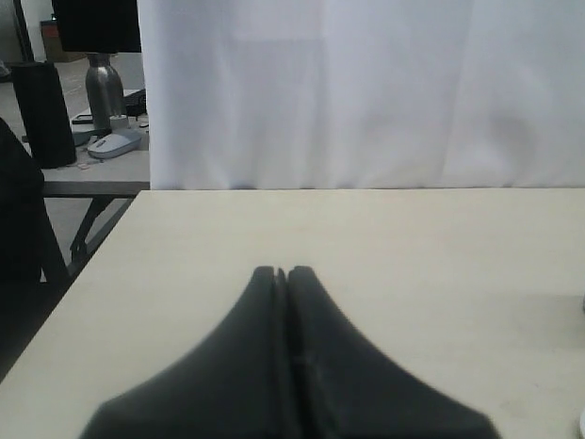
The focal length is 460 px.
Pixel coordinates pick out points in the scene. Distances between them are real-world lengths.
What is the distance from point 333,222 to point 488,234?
0.193 meters

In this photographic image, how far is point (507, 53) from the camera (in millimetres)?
609

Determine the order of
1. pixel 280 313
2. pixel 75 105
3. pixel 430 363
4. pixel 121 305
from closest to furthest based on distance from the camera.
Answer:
pixel 280 313 → pixel 430 363 → pixel 121 305 → pixel 75 105

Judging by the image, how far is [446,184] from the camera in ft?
2.320

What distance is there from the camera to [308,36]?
0.602 m

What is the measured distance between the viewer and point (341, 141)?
67.5 cm

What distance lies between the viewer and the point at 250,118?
0.660m

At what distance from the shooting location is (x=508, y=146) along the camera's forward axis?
2.210ft

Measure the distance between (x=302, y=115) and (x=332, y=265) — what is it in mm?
239

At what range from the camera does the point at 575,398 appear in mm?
362

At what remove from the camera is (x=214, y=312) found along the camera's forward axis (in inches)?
18.16

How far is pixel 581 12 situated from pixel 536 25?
0.056 m

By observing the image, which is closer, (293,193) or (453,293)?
(453,293)

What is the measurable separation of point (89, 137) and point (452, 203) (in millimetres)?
787

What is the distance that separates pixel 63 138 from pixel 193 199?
36.7 centimetres

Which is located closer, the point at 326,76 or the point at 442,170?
the point at 326,76

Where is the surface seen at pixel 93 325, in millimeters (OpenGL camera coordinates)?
(-188, -100, -448)

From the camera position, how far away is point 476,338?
16.61 inches

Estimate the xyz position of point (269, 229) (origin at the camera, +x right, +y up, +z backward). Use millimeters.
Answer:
(-30, -13, -609)

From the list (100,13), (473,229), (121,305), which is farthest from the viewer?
(100,13)

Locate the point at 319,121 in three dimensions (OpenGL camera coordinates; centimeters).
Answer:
(3.9, 14.1, -66.0)

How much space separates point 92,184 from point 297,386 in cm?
83.4
